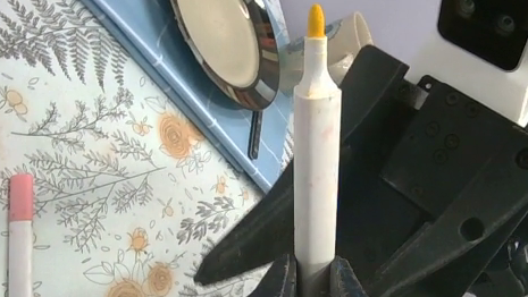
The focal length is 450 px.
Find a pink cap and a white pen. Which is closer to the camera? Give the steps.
Pink cap: at (22, 183), depth ≈ 27.5 cm
White pen: at (317, 94), depth ≈ 11.2 cm
Comparison: 11.2 < 27.5
Answer: white pen
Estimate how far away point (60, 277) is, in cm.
29.3
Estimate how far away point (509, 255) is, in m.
0.274
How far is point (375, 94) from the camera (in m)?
0.186
